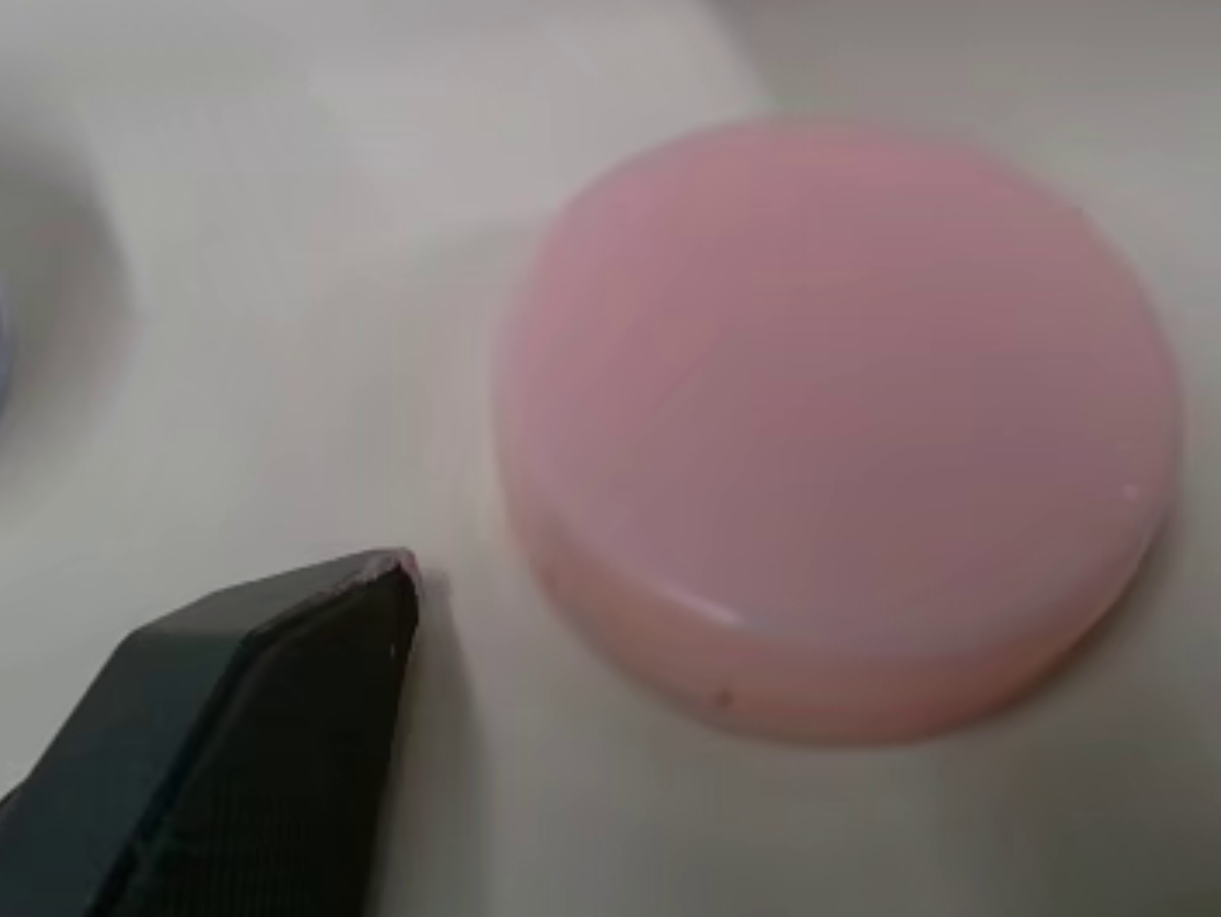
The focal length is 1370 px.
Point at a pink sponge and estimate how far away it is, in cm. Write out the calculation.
Position in the image: (838, 396)
Edges: (500, 410), (1176, 455)
Span in the image = sqrt((1176 - 500)^2 + (455 - 410)^2) = 677 px
Actual span: about 5.1 cm
Depth = focal length * actual span / span in the image = 1370 * 5.1 / 677 = 10.3 cm
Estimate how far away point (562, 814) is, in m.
0.097
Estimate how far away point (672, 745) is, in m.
0.101
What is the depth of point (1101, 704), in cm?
10.4
